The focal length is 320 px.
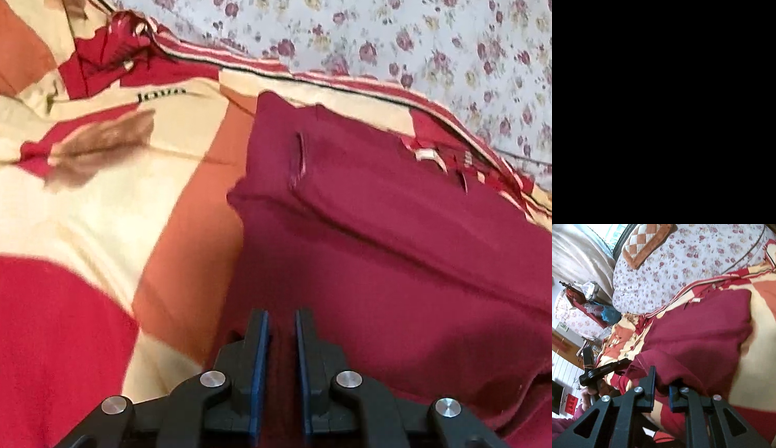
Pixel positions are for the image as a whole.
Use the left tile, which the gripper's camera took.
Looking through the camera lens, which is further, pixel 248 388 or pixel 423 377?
pixel 423 377

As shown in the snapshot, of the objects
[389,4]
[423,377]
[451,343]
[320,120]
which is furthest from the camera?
[389,4]

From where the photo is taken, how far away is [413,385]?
0.172 m

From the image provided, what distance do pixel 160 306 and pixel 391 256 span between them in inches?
6.51

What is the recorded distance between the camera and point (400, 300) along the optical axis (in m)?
0.209

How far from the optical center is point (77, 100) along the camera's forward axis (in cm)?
29.9

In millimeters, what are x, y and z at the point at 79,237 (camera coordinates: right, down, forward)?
(-123, 7, 174)

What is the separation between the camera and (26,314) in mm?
143

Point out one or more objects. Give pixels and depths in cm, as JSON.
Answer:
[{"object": "patterned blanket", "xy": [25, 197], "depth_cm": 19.9}, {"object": "maroon garment", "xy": [389, 261], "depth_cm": 22.5}]

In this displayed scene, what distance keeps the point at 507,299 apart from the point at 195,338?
0.262m

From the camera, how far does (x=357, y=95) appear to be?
0.398 m

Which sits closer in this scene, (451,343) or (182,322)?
(182,322)

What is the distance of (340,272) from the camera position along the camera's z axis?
20.9 cm

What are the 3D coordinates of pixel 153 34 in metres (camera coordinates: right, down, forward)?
(-0.161, -0.249, 0.344)

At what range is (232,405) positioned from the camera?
2.79 inches

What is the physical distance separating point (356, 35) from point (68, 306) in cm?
43.7

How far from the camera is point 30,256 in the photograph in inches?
6.34

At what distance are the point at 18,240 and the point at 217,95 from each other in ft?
0.831
